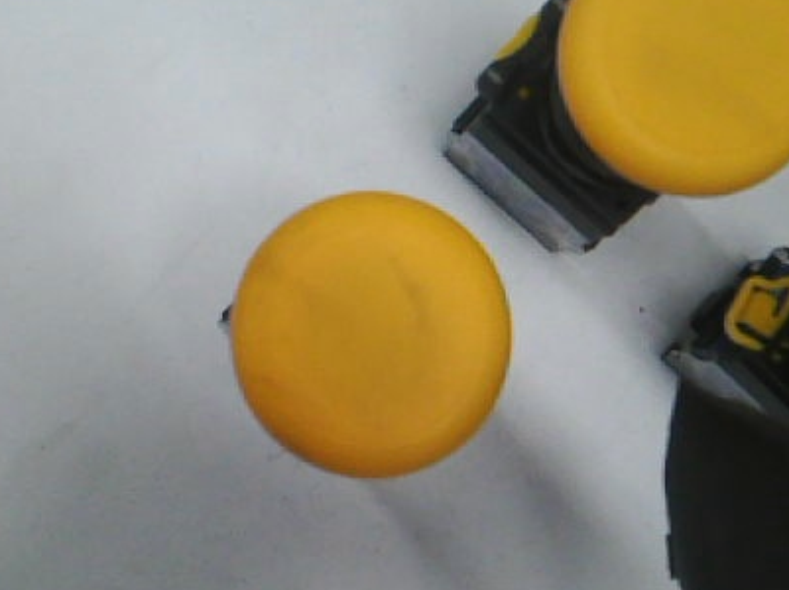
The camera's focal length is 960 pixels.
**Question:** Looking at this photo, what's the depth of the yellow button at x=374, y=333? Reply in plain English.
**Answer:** The depth of the yellow button at x=374, y=333 is 12.8 cm.

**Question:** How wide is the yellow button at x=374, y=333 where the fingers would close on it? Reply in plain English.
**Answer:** For the yellow button at x=374, y=333, the width is 3.8 cm.

